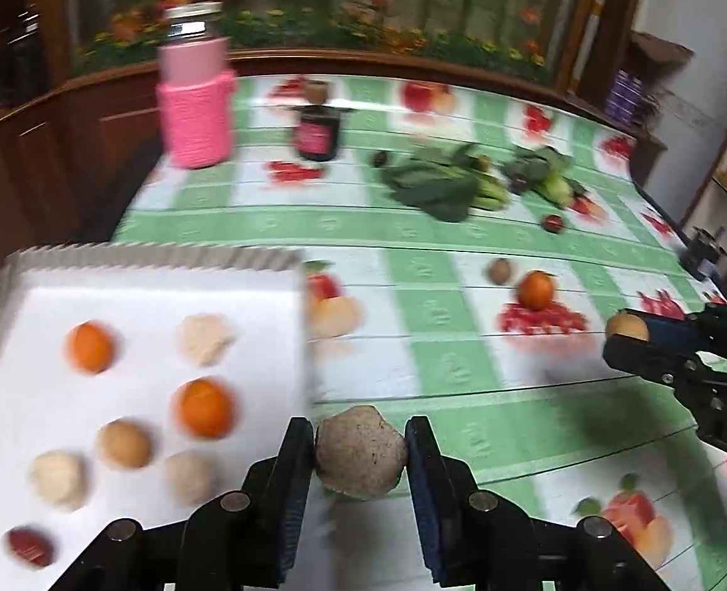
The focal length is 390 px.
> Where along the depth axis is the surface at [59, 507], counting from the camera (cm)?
Approximately 13.0 cm.
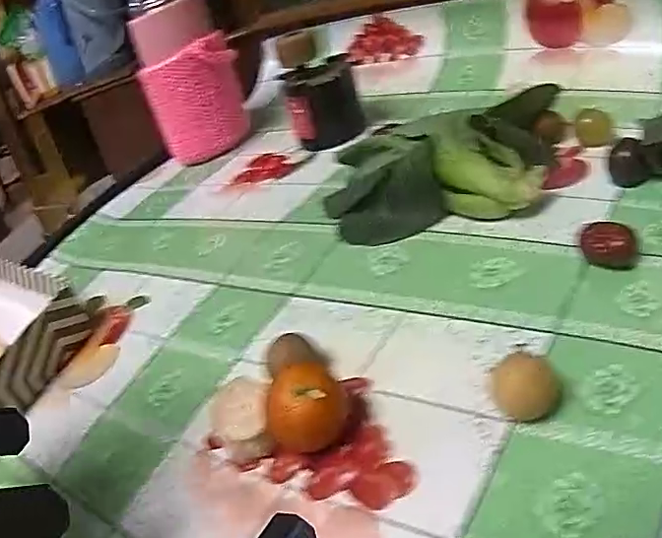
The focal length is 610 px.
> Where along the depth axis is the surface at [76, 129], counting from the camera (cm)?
Approximately 208.7 cm.
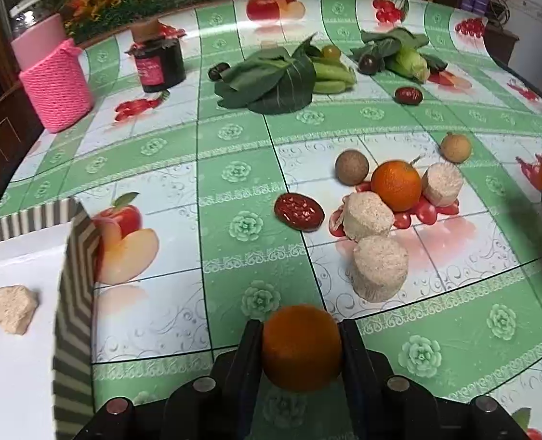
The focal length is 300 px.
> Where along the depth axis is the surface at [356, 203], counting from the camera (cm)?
Approximately 15.6 cm.
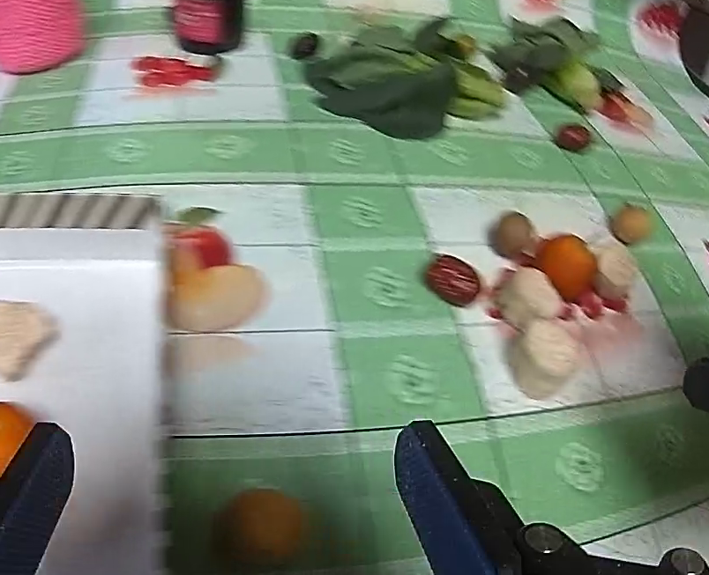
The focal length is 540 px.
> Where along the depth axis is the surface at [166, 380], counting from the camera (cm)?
Approximately 19.7 cm.
